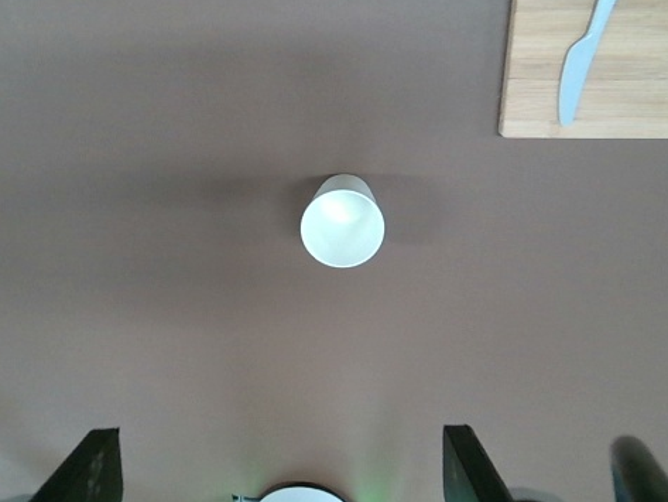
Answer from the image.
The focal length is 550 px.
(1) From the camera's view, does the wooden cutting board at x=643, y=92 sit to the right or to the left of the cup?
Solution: Right.
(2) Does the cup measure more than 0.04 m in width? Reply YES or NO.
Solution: YES.
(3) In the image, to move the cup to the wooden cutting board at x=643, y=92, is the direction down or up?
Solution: Up.
